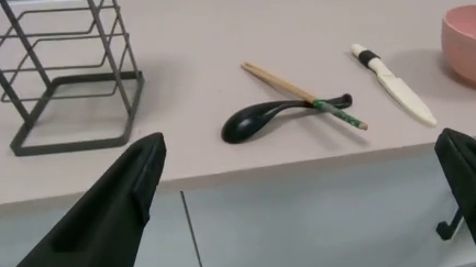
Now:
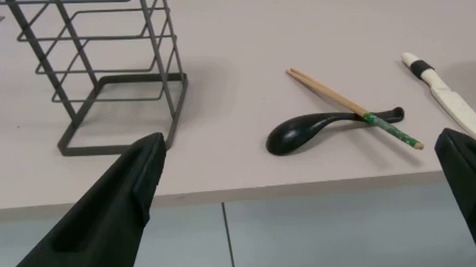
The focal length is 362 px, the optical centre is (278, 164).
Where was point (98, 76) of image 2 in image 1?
[50, 76]
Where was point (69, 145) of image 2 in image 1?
[23, 145]
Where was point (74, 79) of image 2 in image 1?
[25, 82]
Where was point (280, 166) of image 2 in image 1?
[235, 153]
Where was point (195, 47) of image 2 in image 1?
[149, 45]
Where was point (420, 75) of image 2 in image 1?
[367, 63]
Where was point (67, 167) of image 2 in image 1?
[22, 166]
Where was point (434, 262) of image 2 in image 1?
[390, 238]
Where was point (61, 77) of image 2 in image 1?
[10, 77]
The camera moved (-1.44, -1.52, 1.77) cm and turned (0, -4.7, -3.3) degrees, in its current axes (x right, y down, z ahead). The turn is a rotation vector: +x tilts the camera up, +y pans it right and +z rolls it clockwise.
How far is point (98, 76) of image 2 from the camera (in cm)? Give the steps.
In image 1: (50, 76)
Lens distortion: small
Without the rotation = (50, 76) rotated by (0, 4.7, 3.3) degrees = (95, 68)
Shift in y = 68 - 76 = -8 px, too small to triangulate
Depth ≈ 50.7 cm
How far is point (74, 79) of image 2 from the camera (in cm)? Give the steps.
In image 1: (25, 82)
Lens distortion: small
Without the rotation = (25, 82) rotated by (0, 4.7, 3.3) degrees = (72, 73)
Shift in y = 73 - 79 = -6 px, too small to triangulate
Depth ≈ 50.2 cm
